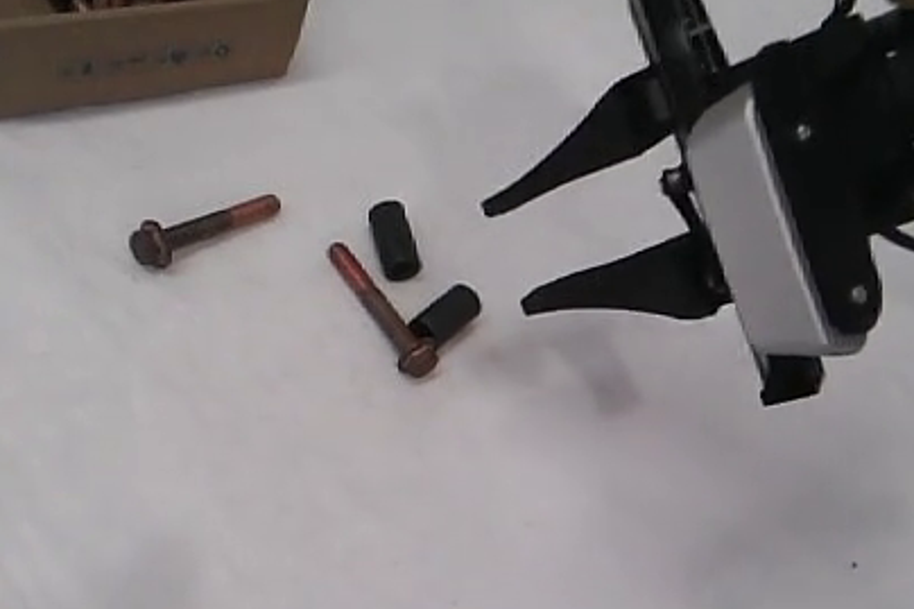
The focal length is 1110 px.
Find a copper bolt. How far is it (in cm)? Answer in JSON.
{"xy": [415, 352], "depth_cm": 48.8}
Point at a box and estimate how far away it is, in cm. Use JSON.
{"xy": [21, 57], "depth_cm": 46.6}
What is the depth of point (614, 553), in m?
0.490
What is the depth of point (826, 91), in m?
0.335
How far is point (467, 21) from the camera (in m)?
0.633
